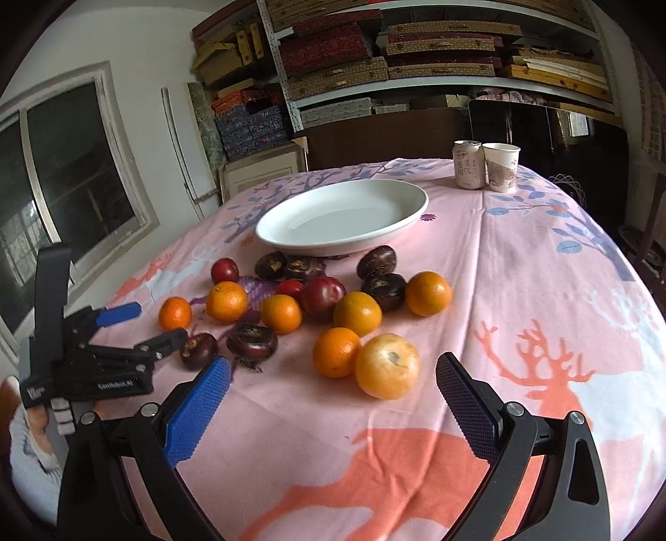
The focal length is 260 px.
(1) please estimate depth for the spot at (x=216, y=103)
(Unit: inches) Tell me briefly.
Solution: Somewhere near 51.1 inches.
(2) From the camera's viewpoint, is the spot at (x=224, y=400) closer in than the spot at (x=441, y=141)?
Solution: Yes
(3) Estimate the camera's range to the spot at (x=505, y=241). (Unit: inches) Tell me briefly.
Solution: 10.1 inches from the camera.
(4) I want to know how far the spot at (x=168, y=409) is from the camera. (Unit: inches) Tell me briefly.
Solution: About 2.5 inches.
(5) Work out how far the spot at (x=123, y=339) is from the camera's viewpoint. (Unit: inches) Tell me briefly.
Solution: The spot at (x=123, y=339) sits about 10.9 inches away.
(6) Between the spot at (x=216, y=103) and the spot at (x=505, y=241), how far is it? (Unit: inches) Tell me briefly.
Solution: About 73.8 inches.
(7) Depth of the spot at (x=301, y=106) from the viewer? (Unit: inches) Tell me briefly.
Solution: Roughly 45.2 inches.
